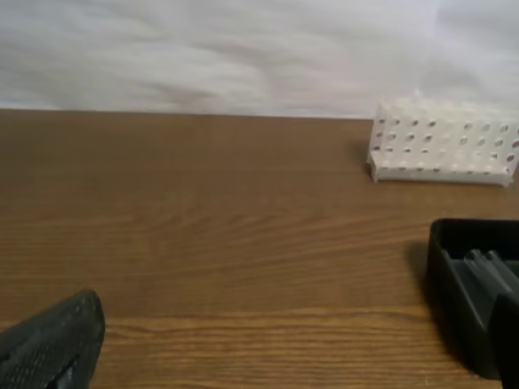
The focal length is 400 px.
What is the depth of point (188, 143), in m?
0.53
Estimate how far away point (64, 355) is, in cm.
8.3
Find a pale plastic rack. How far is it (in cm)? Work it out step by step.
Position in the image: (450, 142)
Endpoints: (448, 181), (451, 101)
Size in pixels = √((451 − 448)² + (181 − 101)²) = 80 px
Actual size ≈ 9.9 cm
Distance from the camera = focal length × actual size ÷ size in pixels = 400 × 9.9 ÷ 80 = 49.5 cm
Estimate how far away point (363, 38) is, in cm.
58.6
